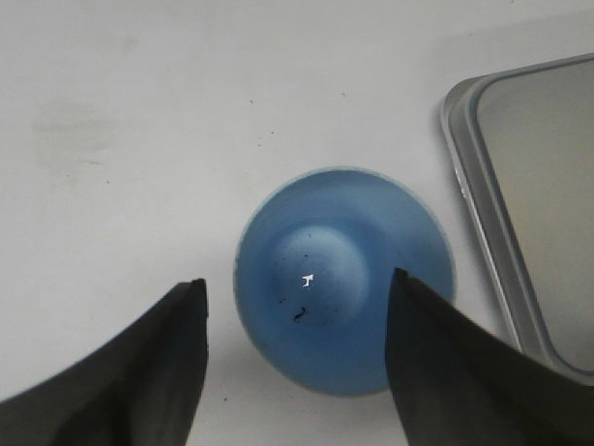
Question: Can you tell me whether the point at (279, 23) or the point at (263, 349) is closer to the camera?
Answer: The closer one is the point at (263, 349).

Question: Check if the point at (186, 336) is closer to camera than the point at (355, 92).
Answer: Yes.

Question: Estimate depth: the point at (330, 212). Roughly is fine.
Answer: I'd estimate 9 inches.

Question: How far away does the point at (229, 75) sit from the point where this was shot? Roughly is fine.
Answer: 10 inches from the camera.

